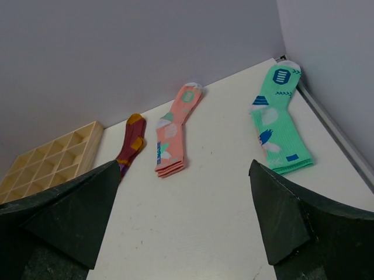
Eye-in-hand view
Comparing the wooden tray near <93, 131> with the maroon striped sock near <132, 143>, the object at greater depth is the wooden tray.
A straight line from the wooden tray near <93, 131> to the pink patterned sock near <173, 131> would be 36 cm long.
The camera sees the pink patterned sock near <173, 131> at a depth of 71 cm.
